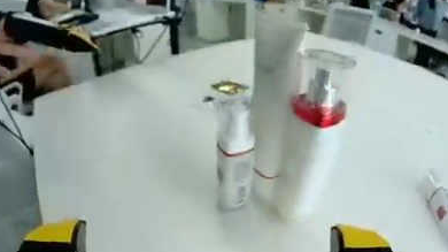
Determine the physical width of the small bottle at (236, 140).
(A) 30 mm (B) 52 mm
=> A
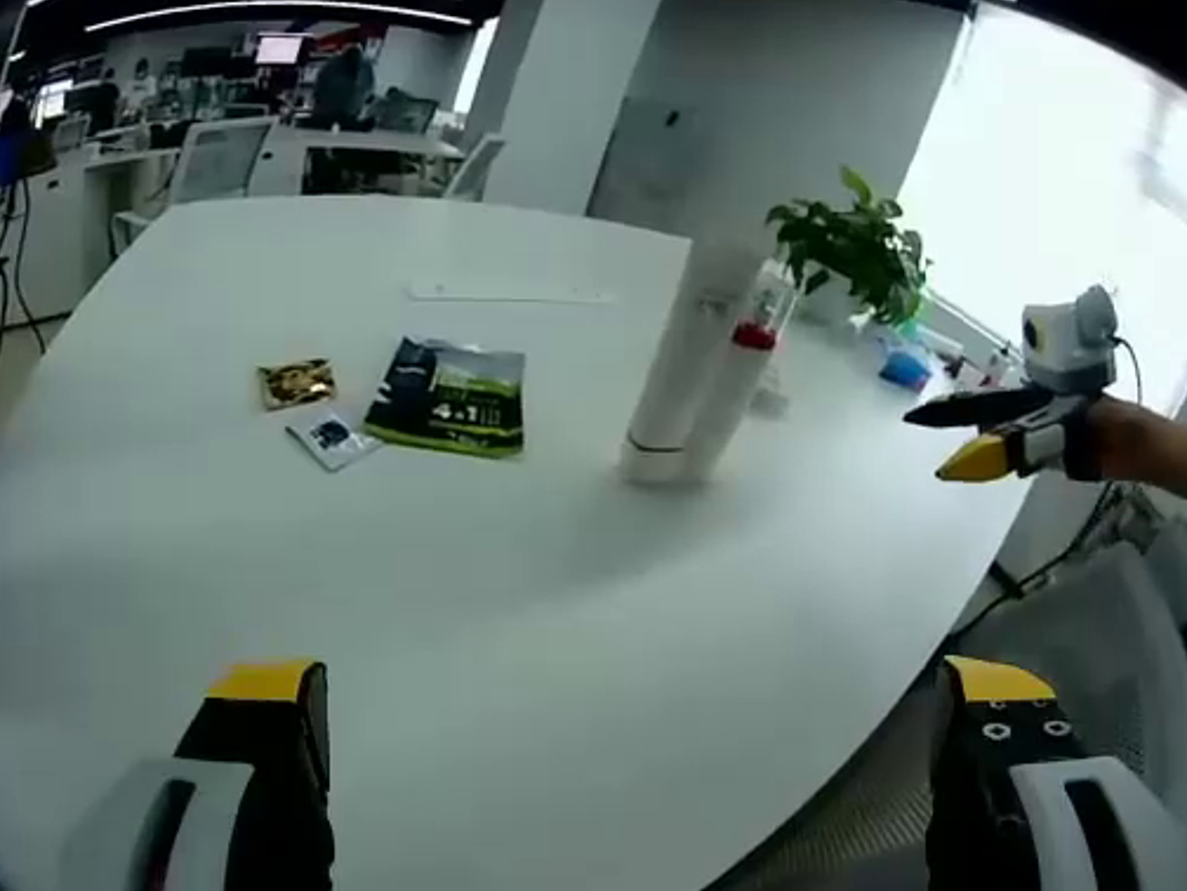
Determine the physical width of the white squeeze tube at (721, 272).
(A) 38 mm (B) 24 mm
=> A
